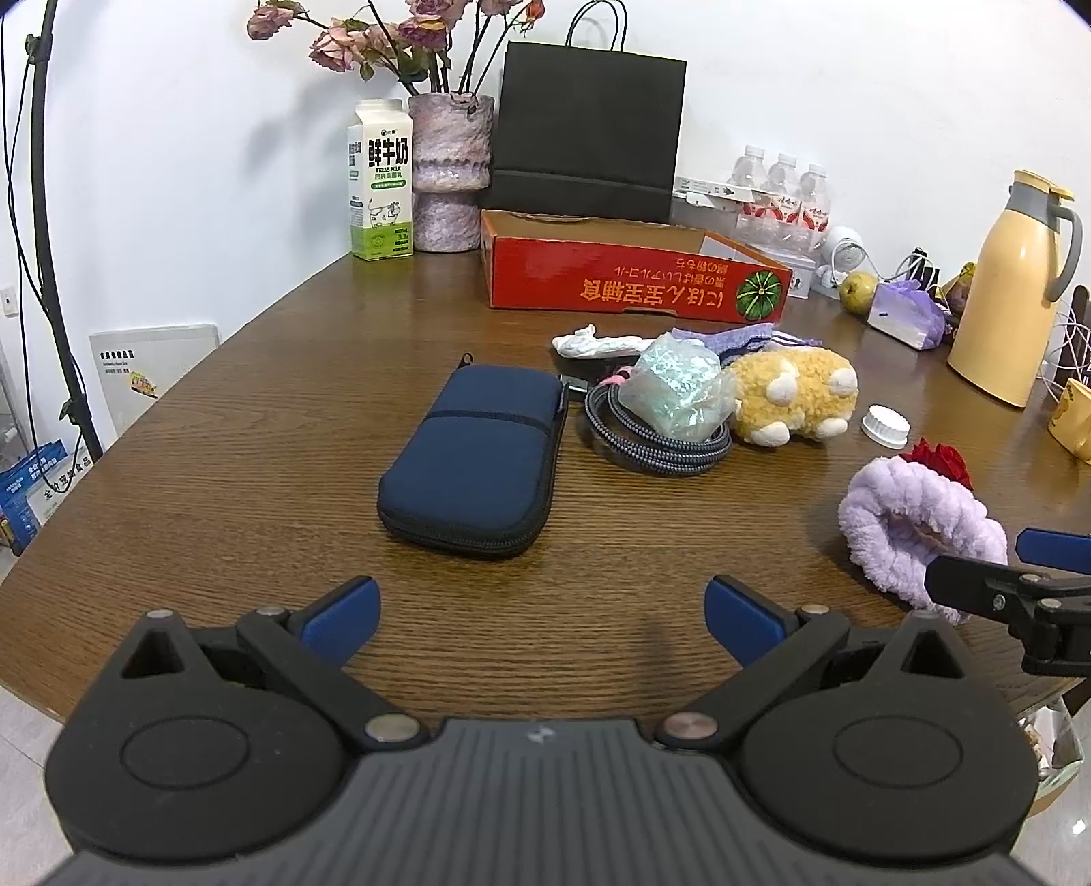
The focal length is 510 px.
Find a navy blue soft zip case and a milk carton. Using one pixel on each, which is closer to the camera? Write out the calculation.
Navy blue soft zip case: pixel (468, 484), depth ≈ 20.8 cm
Milk carton: pixel (380, 133), depth ≈ 54.9 cm
Comparison: 20.8 < 54.9
Answer: navy blue soft zip case
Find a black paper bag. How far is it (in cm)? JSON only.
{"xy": [585, 140], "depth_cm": 60.3}
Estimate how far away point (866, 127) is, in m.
0.633
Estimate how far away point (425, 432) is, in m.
0.236
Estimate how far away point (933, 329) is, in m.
0.551
